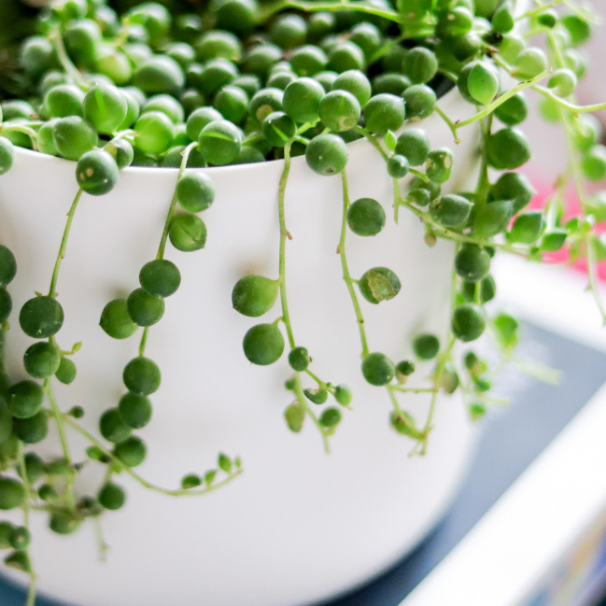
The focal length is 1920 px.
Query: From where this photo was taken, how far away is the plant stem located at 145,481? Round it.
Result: 13 in
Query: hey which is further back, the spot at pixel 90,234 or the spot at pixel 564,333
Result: The spot at pixel 564,333
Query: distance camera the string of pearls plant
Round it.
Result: 13 in
